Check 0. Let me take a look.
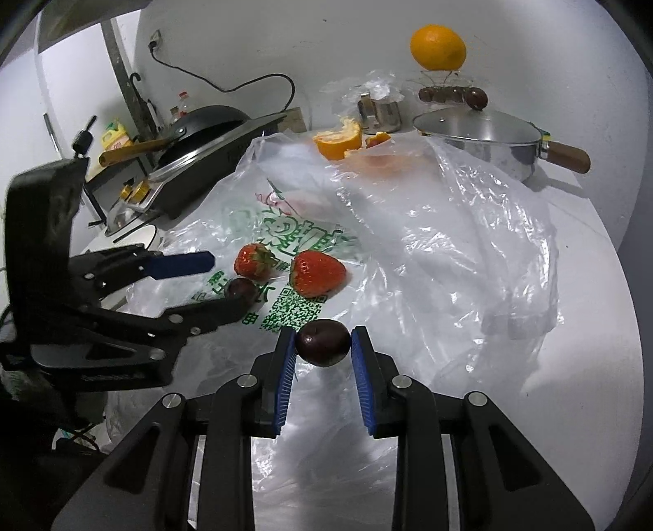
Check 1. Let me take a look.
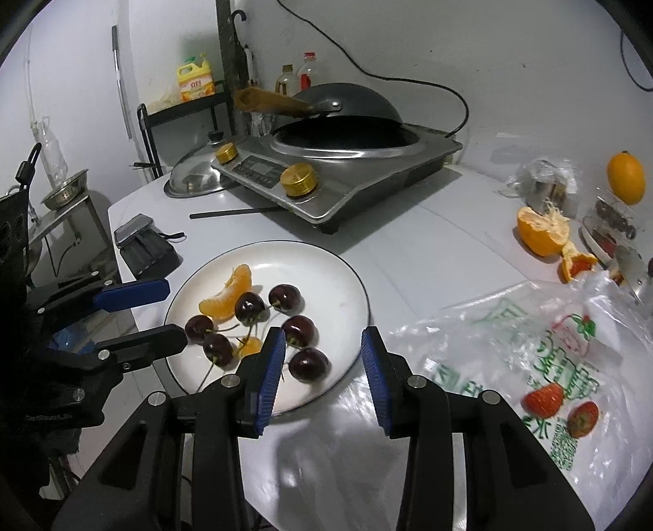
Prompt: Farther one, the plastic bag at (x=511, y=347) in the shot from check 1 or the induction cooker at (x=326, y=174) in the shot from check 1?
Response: induction cooker

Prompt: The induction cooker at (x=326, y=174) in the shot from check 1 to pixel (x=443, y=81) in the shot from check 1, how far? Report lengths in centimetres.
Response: 45.1

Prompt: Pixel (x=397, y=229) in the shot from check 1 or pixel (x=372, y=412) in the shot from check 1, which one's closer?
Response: pixel (x=372, y=412) in the shot from check 1

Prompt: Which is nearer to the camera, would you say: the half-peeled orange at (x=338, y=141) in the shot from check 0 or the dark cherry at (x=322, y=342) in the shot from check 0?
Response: dark cherry

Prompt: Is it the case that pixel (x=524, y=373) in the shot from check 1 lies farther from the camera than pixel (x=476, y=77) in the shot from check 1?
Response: No.

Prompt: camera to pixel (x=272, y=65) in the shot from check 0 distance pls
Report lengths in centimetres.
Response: 53.0

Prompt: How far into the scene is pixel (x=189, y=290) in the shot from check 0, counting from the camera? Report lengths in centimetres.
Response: 23.7

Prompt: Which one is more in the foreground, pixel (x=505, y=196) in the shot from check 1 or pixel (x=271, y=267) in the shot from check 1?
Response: pixel (x=271, y=267) in the shot from check 1

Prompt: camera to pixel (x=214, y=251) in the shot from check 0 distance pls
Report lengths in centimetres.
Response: 26.6

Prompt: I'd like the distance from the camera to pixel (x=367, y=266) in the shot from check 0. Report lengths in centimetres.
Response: 19.3

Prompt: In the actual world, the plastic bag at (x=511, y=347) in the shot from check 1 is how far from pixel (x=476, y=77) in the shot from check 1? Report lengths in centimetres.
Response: 56.2

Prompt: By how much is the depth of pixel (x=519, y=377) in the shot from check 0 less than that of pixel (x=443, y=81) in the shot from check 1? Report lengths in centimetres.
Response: 33.3

